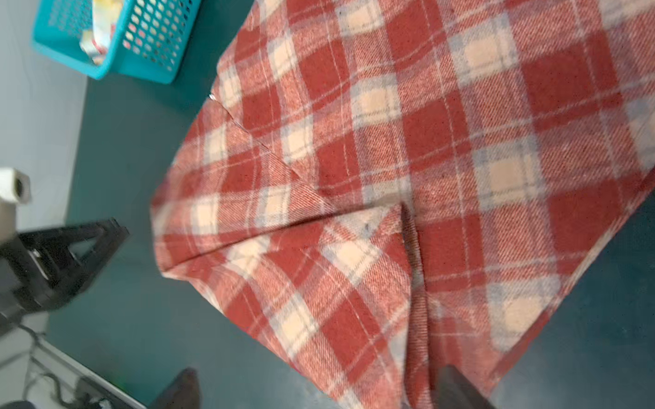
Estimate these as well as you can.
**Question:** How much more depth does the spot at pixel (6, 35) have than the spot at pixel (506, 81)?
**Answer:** Roughly 312 millimeters.

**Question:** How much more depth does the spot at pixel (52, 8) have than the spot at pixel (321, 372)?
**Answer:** Roughly 272 millimeters.

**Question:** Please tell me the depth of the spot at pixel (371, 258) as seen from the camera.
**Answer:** Its depth is about 277 millimeters.

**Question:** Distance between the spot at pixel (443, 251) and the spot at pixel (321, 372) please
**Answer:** roughly 142 millimeters

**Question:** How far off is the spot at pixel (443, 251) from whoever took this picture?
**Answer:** Somewhere near 253 millimeters.

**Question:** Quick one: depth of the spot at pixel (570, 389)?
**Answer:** It's 212 millimeters away.

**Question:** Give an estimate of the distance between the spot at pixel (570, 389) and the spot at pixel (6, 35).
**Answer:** That's roughly 931 millimeters.

